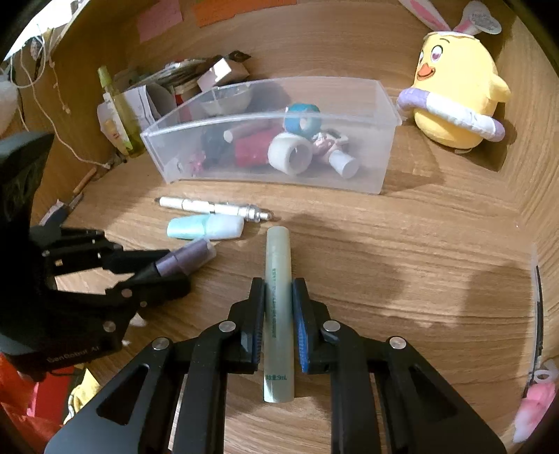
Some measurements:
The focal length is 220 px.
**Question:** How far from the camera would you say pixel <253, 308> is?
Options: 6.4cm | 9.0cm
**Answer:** 9.0cm

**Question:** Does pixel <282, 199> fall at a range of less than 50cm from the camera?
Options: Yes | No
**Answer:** Yes

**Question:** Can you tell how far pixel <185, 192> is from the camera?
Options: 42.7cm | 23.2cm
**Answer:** 23.2cm

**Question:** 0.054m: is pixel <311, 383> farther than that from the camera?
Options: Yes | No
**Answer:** Yes

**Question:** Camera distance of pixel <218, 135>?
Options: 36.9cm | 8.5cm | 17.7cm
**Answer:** 17.7cm

